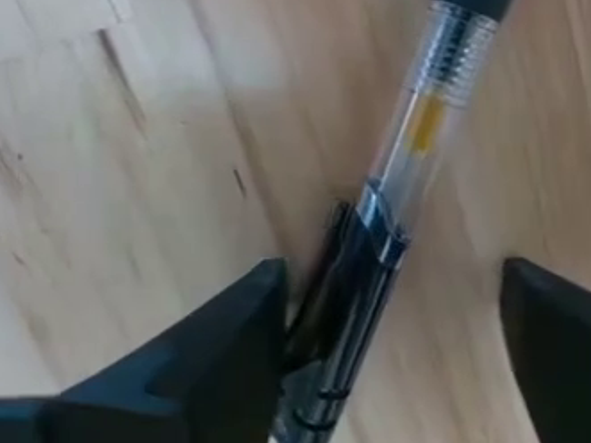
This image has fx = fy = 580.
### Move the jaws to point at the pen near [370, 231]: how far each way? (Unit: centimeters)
left by 0.5 cm; up by 2.0 cm

